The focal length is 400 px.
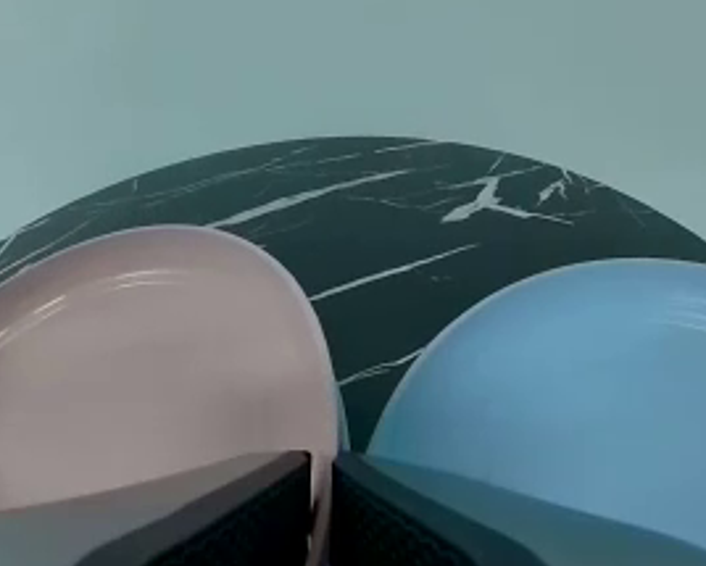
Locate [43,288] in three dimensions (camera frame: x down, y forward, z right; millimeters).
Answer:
(4, 177, -165)

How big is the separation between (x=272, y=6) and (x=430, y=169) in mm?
266

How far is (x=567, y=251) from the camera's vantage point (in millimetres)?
241

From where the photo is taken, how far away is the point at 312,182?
14.51 inches

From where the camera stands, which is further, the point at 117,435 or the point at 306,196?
the point at 306,196

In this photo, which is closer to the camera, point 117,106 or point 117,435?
point 117,435

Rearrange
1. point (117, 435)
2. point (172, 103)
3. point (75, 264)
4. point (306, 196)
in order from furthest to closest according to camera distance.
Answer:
point (172, 103) > point (306, 196) > point (75, 264) > point (117, 435)

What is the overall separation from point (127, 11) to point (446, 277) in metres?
0.47

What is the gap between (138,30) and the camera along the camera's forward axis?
1.260ft

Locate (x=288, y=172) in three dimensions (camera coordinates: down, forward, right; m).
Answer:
(-0.116, 0.400, -0.067)

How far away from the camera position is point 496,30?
412 mm

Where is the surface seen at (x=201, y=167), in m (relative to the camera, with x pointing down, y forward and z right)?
(-0.143, 0.455, -0.186)

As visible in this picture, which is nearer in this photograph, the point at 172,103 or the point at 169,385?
the point at 169,385

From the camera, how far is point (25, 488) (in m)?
0.14

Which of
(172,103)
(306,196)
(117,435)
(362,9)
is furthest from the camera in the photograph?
(172,103)

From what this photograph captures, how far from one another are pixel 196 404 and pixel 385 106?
428 millimetres

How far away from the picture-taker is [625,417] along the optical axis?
147 millimetres

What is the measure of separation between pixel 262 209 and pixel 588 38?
0.46 m

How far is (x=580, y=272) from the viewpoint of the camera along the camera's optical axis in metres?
0.17

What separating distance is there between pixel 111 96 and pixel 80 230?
0.638 feet

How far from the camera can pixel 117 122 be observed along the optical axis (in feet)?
1.47

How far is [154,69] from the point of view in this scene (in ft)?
1.36
